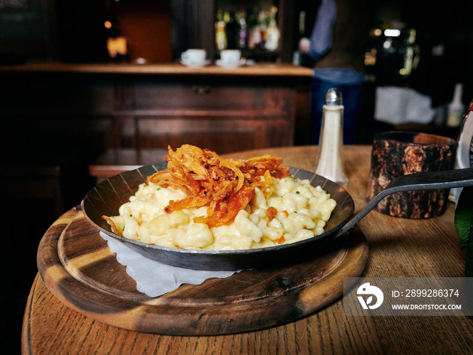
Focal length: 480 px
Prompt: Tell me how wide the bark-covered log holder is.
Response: ~94 mm

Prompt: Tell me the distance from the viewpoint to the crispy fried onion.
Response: ~445 mm

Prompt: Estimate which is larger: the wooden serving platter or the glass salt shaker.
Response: The wooden serving platter

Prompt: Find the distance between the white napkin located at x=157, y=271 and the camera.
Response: ~405 mm

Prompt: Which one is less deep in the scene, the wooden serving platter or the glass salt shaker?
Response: The wooden serving platter

